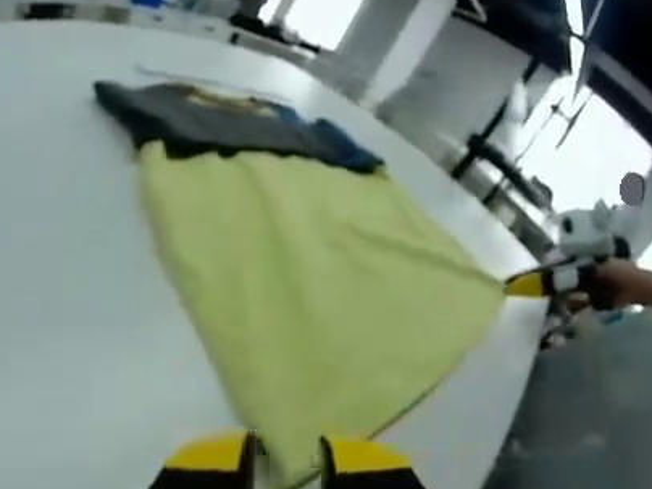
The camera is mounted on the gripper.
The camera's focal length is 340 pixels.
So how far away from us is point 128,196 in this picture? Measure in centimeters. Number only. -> 19.3
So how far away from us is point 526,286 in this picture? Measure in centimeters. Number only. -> 37.6
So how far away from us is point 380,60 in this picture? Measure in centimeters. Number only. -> 393.1
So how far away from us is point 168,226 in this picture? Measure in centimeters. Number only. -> 18.6
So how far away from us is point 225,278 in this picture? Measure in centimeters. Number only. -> 17.9
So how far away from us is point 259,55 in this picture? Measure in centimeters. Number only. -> 107.1
